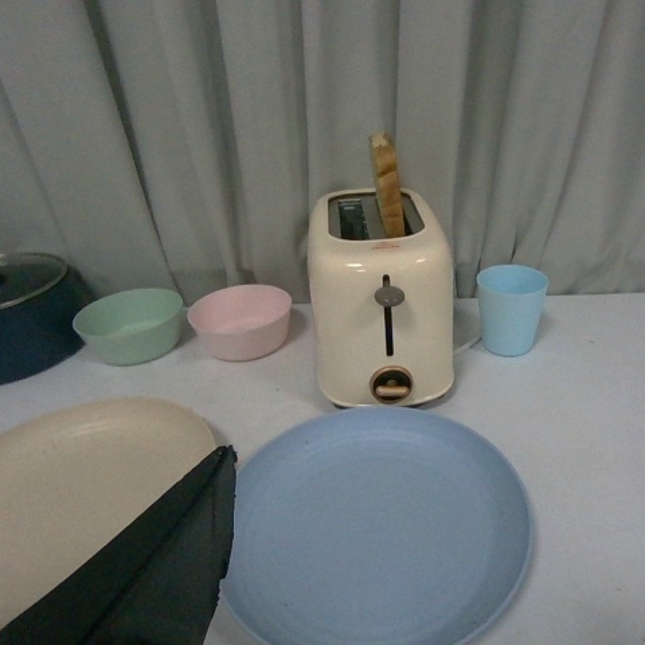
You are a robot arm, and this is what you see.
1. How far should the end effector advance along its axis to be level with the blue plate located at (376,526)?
The blue plate located at (376,526): 19.1cm.
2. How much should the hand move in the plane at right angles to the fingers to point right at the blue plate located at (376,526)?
I'd say 1.7cm to the left and 25.2cm down.
